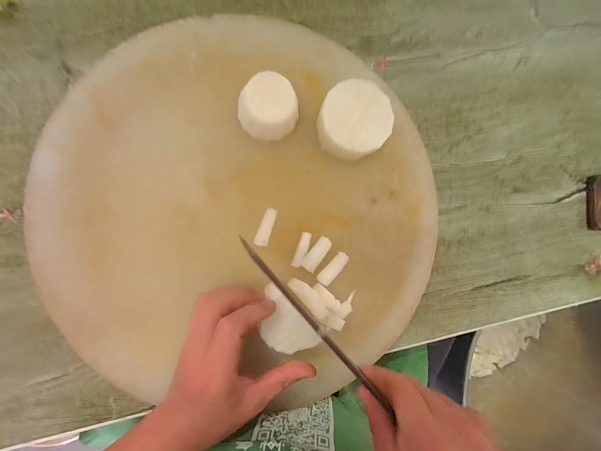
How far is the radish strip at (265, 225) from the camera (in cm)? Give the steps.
Opposite edges: (271, 208), (259, 246)
Actual size: about 4.2 cm
Size in pixels = sqrt((271 - 259)^2 + (246 - 208)^2) = 40 px
Focal length: about 270 px
Distance from the camera = focal length * actual size / size in pixels = 270 * 4.2 / 40 = 28.4 cm
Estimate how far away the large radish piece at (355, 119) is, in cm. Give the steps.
Opposite edges: (355, 78), (355, 160)
Actual size: about 8.5 cm
Size in pixels = 160 - 78 = 82 px
Distance from the camera = focal length * actual size / size in pixels = 270 * 8.5 / 82 = 28.0 cm
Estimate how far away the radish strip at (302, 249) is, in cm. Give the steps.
Opposite edges: (308, 232), (295, 267)
Actual size: about 3.9 cm
Size in pixels = sqrt((308 - 295)^2 + (267 - 232)^2) = 37 px
Distance from the camera = focal length * actual size / size in pixels = 270 * 3.9 / 37 = 28.5 cm
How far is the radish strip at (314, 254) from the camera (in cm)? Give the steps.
Opposite edges: (328, 238), (305, 269)
Actual size: about 4.1 cm
Size in pixels = sqrt((328 - 305)^2 + (269 - 238)^2) = 39 px
Distance from the camera = focal length * actual size / size in pixels = 270 * 4.1 / 39 = 28.4 cm
